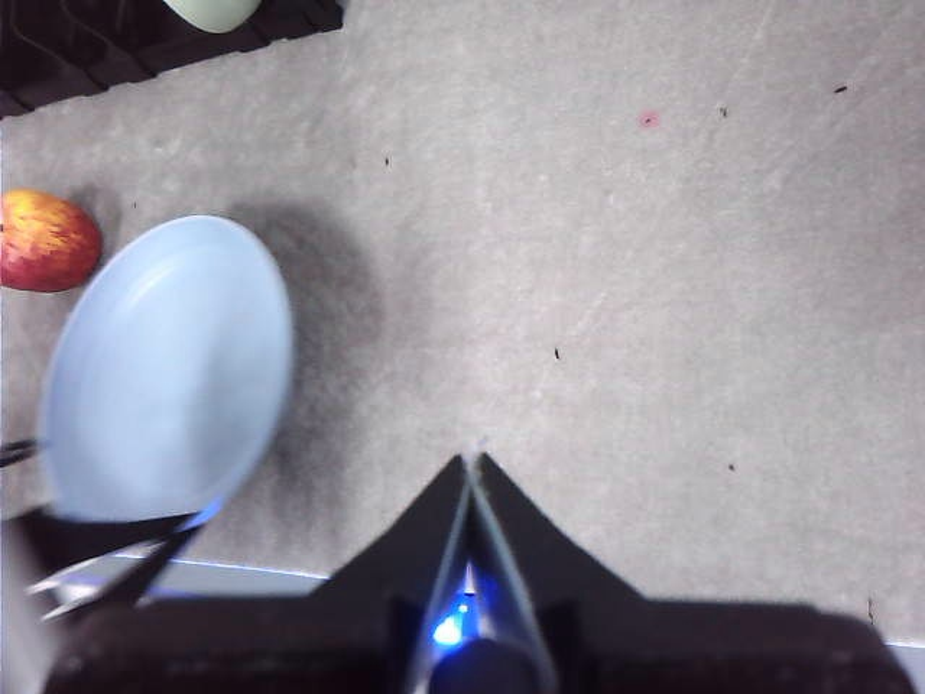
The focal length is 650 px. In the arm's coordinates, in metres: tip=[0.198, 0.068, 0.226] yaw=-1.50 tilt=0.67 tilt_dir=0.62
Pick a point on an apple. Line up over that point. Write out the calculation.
Apple: pixel (48, 237)
Going straight down, the gripper lands at: (634, 469)
Error right in the picture ≈ -0.387 m
Error up in the picture ≈ 0.155 m
Picture right, in the arm's axes = (cos(yaw), sin(yaw)) = (cos(-1.50), sin(-1.50)) = (0.071, -0.997)
Picture up, in the arm's axes = (-sin(yaw), cos(yaw)) = (0.997, 0.071)
Move = error right × picture right + error up × picture up = -0.387 × (0.071, -0.997) + 0.155 × (0.997, 0.071) = (0.127, 0.397) m
Goal = tip + move = (0.198, 0.068) + (0.127, 0.397) = (0.325, 0.465) m
Length of the move = √(0.127² + 0.397²) = 0.417 m
Lined up to begin with (within 0.02 m)? 0.417 ≥ 0.02, so no
